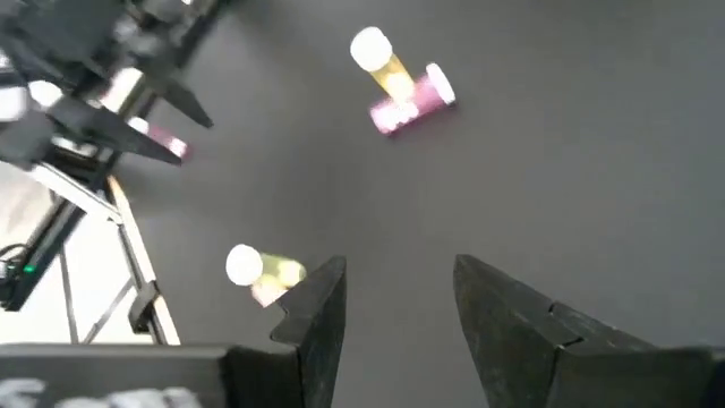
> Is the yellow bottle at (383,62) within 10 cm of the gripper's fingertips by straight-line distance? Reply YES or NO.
NO
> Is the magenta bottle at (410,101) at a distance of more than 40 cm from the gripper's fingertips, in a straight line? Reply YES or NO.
NO
